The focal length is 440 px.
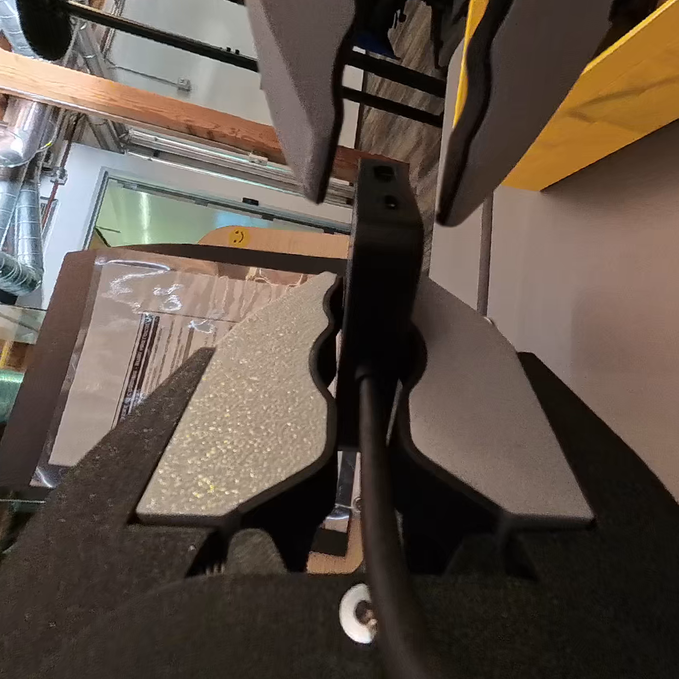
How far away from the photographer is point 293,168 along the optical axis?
11.0 cm

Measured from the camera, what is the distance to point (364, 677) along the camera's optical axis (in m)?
0.05

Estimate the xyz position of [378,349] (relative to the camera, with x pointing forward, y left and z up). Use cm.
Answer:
(8.9, -0.8, -0.1)

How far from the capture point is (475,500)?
0.217ft

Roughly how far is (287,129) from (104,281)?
1.475 feet

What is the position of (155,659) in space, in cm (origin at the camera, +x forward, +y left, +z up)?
(5.0, 1.9, -3.3)

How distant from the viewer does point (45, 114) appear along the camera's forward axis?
292.4 centimetres

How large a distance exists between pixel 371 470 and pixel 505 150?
0.256ft

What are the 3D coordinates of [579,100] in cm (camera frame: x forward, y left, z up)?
(27.8, -16.7, 16.6)

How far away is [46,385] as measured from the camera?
1.683 ft

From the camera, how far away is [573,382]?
14.16 inches

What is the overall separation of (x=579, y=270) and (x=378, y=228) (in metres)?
0.36

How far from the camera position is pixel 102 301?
0.48m

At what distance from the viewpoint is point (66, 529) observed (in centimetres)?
6.6

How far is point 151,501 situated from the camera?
6.9cm
